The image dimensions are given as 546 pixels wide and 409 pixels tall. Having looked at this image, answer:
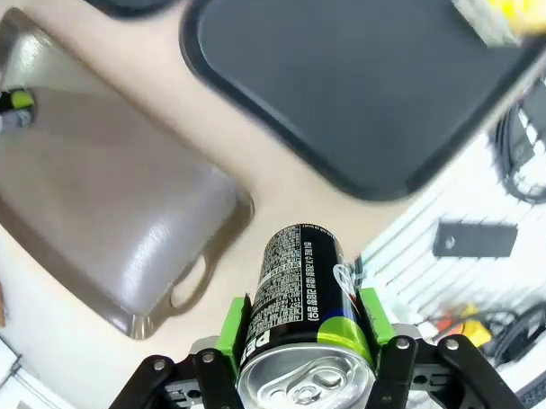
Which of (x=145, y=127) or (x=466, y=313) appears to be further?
(x=466, y=313)

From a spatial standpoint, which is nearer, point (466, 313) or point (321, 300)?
point (321, 300)

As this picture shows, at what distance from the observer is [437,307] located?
0.540 metres

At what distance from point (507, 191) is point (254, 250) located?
43.4cm

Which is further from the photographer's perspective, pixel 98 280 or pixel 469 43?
pixel 98 280

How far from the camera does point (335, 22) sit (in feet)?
0.785

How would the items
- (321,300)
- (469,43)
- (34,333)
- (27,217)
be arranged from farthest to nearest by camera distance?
(34,333) > (27,217) > (469,43) > (321,300)

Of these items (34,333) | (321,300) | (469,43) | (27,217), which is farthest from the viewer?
(34,333)

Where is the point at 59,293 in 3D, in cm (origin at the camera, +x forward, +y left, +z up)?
(36.9, 29.3, -12.0)

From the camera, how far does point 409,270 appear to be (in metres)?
0.507

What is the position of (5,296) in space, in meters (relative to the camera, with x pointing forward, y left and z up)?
(0.395, 0.445, -0.149)

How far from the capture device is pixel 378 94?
26.2cm

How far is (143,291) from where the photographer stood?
0.345m

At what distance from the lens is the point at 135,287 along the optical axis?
1.121 feet

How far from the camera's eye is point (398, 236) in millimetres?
485

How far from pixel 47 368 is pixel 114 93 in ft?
1.909

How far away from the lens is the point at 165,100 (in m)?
0.268

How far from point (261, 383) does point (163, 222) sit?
9.12 inches

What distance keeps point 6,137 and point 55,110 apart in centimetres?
8.4

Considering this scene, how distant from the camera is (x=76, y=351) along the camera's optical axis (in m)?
0.435

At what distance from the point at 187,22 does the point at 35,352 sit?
2.073ft

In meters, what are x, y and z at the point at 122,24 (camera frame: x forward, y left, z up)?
(0.239, 0.133, 0.162)

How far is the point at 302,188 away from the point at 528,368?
0.876 metres
